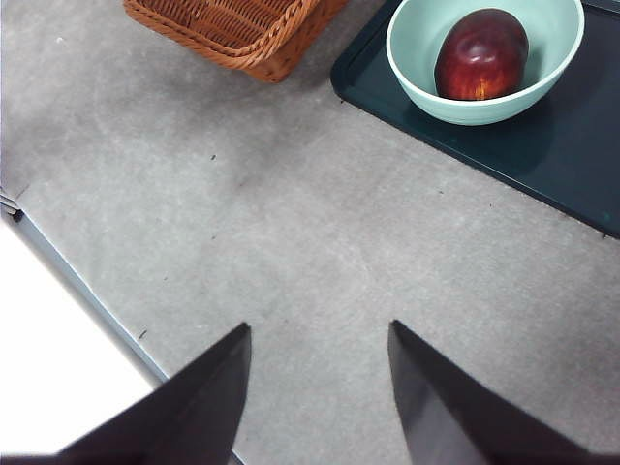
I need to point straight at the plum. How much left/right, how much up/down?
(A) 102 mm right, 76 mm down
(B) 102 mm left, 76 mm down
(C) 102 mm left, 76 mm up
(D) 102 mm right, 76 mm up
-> D
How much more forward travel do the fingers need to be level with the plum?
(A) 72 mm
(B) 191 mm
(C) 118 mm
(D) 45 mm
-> B
